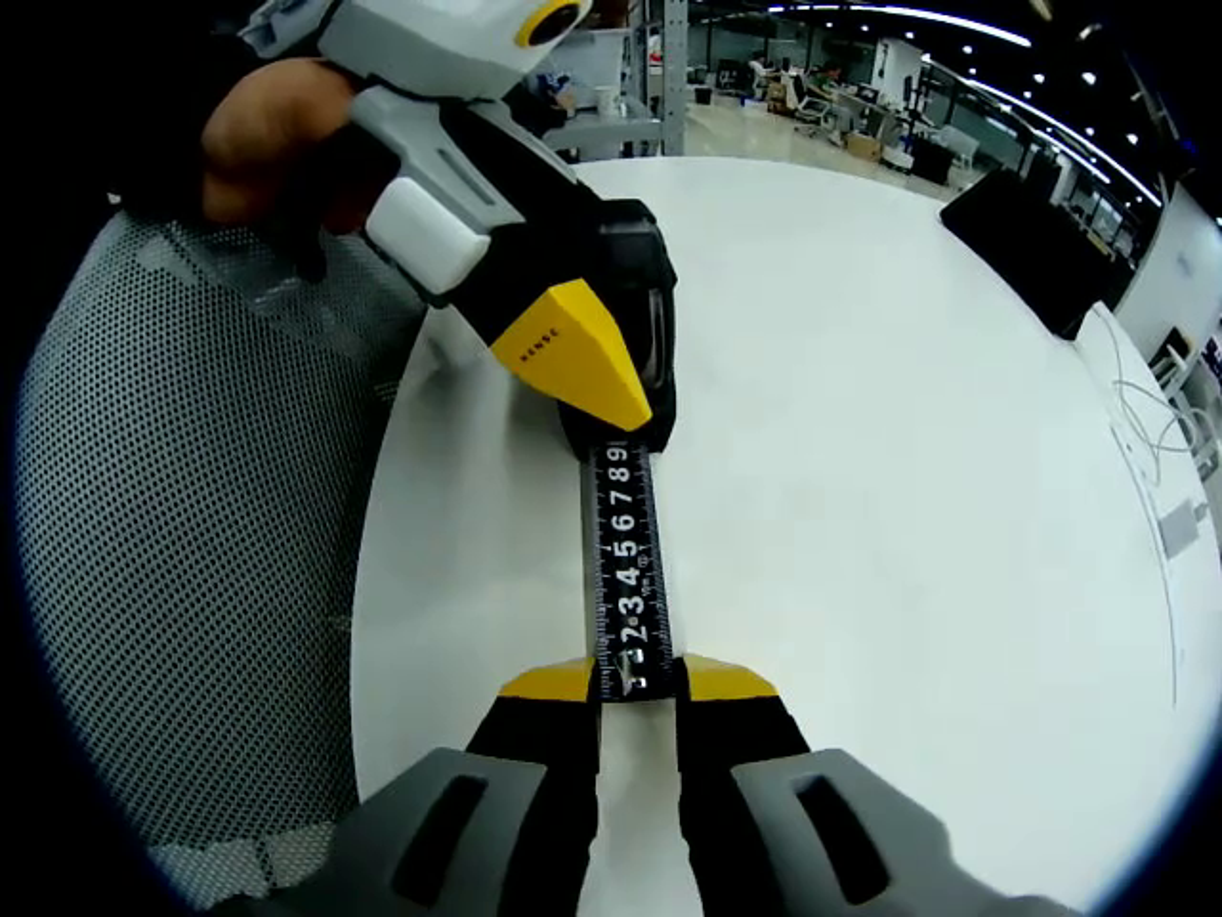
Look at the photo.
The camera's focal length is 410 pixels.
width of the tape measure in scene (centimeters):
2.3
